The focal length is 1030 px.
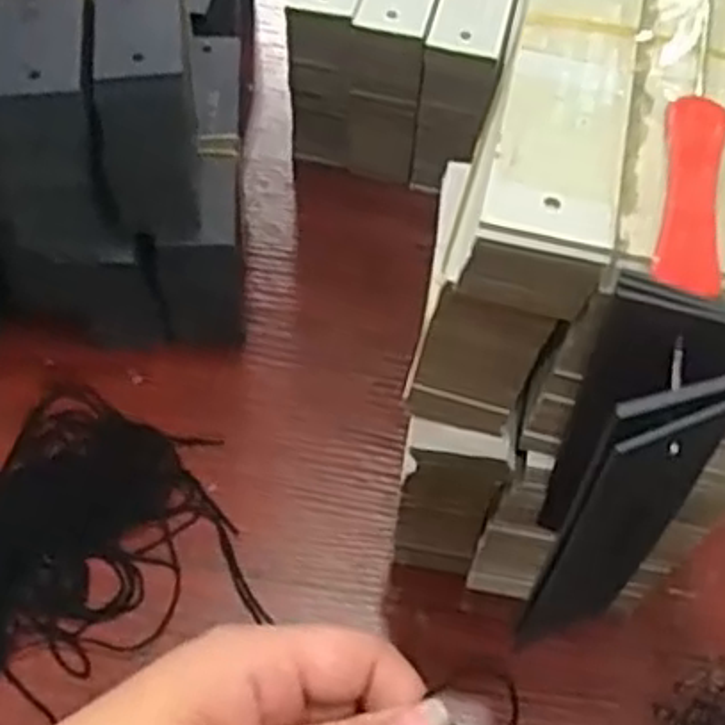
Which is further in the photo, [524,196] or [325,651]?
[325,651]

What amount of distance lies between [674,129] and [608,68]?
0.029m

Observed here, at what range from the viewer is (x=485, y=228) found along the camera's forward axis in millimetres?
243

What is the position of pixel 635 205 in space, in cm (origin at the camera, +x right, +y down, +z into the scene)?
(6.6, -3.8, 25.0)

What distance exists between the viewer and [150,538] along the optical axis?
1.388 feet

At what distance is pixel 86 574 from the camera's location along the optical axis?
1.359 ft

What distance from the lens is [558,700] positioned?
389mm

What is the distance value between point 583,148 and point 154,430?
0.821 ft

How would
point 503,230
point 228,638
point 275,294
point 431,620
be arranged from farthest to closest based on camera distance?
point 275,294
point 431,620
point 228,638
point 503,230

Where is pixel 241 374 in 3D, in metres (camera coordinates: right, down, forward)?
(-0.057, 0.006, 0.480)

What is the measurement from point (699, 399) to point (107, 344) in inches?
12.69

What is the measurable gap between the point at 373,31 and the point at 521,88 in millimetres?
204

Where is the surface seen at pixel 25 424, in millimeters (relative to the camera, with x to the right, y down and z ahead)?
(-147, 27, 450)

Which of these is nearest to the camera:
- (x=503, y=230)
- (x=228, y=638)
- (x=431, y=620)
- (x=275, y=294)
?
(x=503, y=230)

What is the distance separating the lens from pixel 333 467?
456 millimetres

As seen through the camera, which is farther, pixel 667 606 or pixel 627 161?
pixel 667 606

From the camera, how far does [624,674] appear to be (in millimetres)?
399

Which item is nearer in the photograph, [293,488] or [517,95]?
[517,95]

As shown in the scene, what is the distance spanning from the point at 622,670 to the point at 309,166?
0.296 meters

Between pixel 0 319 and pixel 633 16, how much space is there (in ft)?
0.993

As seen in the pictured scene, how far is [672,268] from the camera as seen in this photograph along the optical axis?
0.771 feet

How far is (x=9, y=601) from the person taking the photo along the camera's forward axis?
404mm

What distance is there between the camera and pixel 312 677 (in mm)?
272
